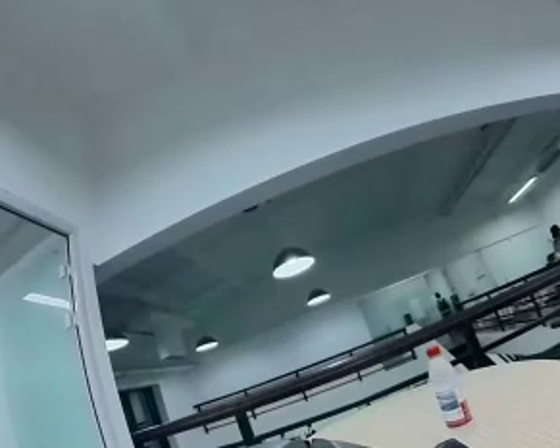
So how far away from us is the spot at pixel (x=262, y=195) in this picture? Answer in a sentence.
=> Measured from the camera, the spot at pixel (x=262, y=195) is 1.93 m away.
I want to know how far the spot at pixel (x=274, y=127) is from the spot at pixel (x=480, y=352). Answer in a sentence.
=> The actual distance between the spot at pixel (x=274, y=127) and the spot at pixel (x=480, y=352) is close to 1.88 m.
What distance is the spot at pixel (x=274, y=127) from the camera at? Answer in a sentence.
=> The spot at pixel (x=274, y=127) has a depth from the camera of 2.02 m.
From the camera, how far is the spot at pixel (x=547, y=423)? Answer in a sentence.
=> The range from the camera to the spot at pixel (x=547, y=423) is 0.33 m.
